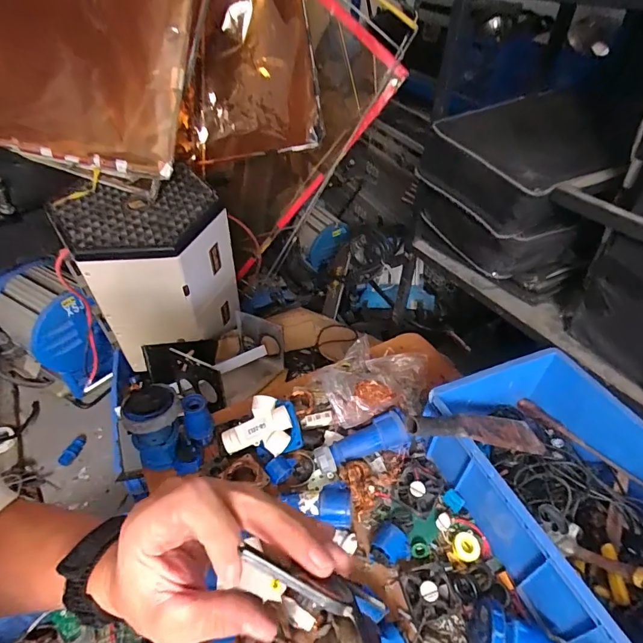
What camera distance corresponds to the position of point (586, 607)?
1.956 feet

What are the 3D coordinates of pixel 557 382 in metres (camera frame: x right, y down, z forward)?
(0.538, 0.139, 0.949)

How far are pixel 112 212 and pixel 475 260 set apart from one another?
1.04 m

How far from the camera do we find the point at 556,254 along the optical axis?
3.309 ft

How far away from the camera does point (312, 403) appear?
990mm

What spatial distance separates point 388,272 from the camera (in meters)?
1.78

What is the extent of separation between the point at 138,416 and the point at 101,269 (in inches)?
21.79

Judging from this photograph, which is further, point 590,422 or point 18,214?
point 18,214

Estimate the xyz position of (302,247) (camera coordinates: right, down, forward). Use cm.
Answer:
(-10.1, -39.6, 221.8)

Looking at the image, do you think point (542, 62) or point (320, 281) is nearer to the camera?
point (542, 62)

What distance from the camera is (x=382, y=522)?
32.76 inches

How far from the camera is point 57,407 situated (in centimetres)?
181.2

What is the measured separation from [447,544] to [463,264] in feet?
2.22

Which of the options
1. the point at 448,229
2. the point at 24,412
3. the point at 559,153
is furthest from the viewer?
the point at 24,412

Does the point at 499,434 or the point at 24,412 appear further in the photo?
the point at 24,412

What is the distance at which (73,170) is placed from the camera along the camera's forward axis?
1294mm

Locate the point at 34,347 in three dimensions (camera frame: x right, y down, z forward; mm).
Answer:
(-1106, 101, 1606)

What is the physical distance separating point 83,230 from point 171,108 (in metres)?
0.42

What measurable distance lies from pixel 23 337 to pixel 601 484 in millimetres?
1886

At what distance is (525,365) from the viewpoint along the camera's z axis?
35.61 inches

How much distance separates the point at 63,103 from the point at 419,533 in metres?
1.48

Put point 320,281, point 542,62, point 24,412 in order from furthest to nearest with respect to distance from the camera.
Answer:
point 320,281, point 24,412, point 542,62

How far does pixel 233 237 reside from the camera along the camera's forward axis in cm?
168.2
